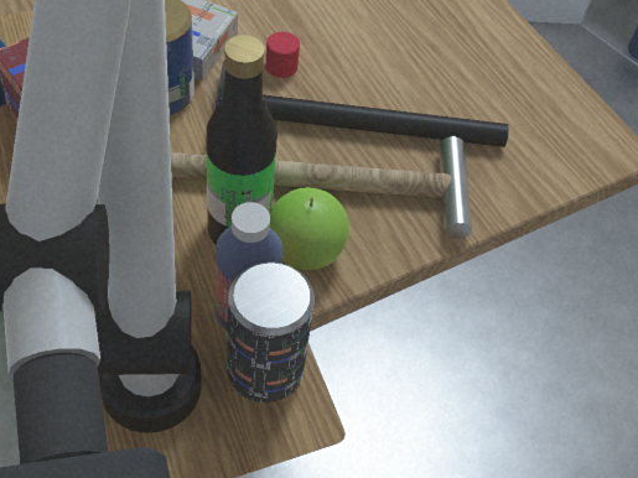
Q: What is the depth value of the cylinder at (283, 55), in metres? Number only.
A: 0.995
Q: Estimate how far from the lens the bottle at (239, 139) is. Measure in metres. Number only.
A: 0.761
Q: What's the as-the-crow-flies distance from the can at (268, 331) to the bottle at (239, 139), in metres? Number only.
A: 0.164
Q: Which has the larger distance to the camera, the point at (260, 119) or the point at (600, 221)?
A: point at (600, 221)
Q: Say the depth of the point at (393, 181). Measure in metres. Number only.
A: 0.920
